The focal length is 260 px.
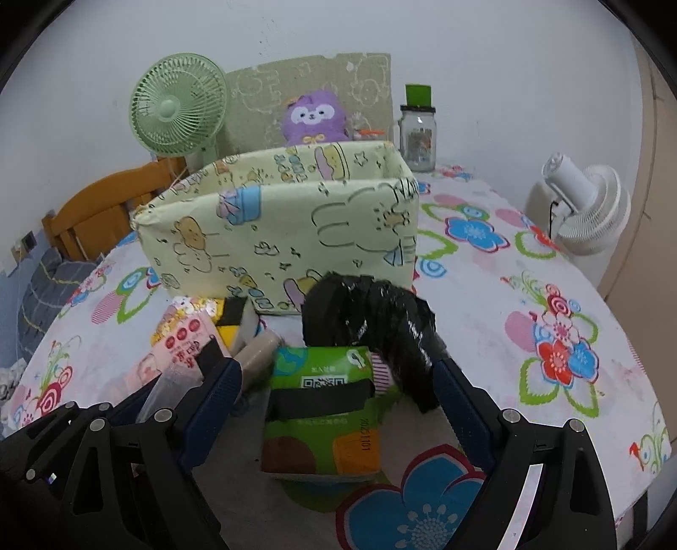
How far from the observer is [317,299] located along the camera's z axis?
13.5cm

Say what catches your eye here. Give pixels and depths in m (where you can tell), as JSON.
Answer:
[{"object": "glass jar", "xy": [417, 136]}, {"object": "white fan", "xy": [588, 212]}, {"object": "cartoon-print fabric box", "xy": [288, 237], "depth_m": 0.142}, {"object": "purple plush", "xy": [315, 116], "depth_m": 0.443}, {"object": "green tissue pack", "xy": [322, 427], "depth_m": 0.102}, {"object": "green desk fan", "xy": [178, 110], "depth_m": 0.309}]

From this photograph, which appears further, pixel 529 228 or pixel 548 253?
pixel 529 228

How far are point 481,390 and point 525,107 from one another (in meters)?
0.781

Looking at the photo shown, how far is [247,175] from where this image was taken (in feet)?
0.850

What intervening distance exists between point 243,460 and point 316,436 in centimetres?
5.0

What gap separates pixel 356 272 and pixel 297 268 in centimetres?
3.6

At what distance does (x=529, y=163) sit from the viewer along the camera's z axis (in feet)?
1.748

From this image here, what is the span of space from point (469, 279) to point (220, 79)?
48.6 cm

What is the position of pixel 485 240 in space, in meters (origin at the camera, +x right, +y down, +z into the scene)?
(0.167, -0.055, 0.254)

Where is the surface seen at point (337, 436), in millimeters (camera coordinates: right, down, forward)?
(1, 63, 99)

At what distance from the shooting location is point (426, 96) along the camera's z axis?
0.372 metres

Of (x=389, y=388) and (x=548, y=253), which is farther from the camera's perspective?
(x=548, y=253)

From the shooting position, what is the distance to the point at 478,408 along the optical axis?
2.79 inches

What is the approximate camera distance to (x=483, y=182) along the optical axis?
1.376 feet

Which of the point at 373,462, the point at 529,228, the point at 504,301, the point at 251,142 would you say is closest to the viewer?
the point at 373,462

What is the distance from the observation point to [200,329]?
14.4cm

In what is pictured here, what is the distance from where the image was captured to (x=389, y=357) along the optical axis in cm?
12.9
